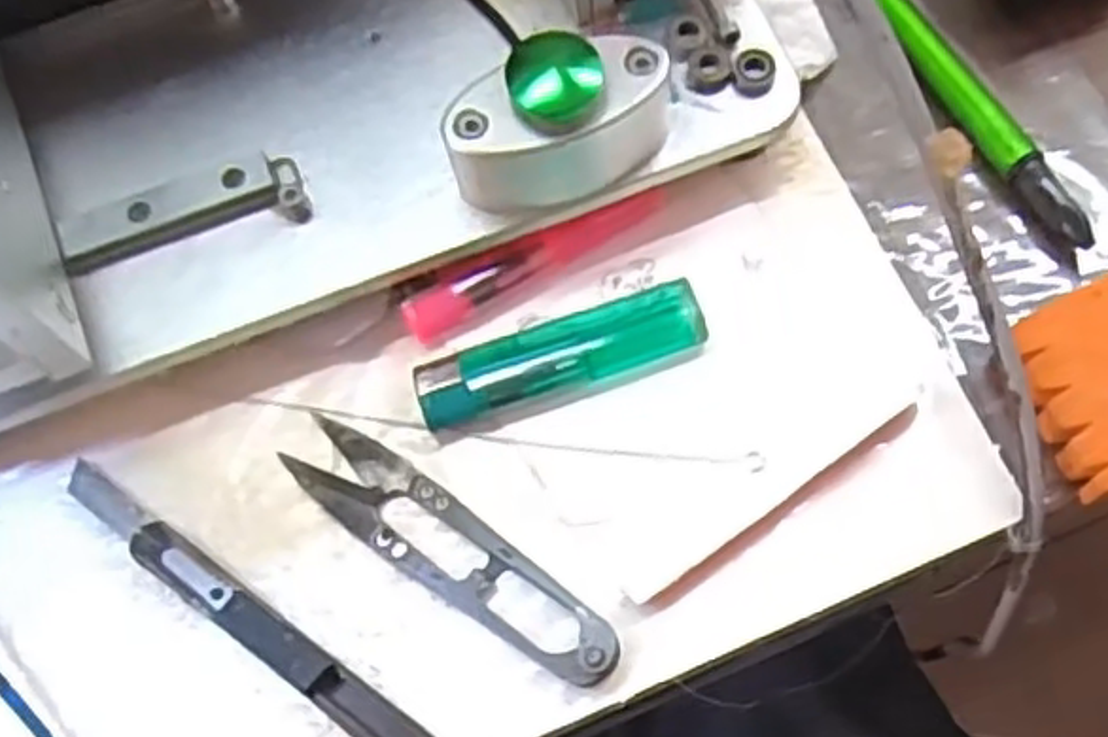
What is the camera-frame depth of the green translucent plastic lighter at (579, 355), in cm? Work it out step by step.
Opposite edges: (418, 404), (703, 312)
True span parallel to the image plane ≈ 8.0 cm
Span in the image = √((703 - 418)² + (404 - 312)²) = 299 px
Focal length ≈ 1100 px
Distance from the camera = focal length × true span / span in the image = 1100 × 8.0 / 299 = 29.4 cm
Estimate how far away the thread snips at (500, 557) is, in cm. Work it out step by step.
Opposite edges: (289, 455), (598, 685)
True span parallel to the image plane ≈ 9.8 cm
Span in the image = √((598 - 289)² + (685 - 455)²) = 385 px
Distance from the camera = focal length × true span / span in the image = 1100 × 9.8 / 385 = 28.0 cm
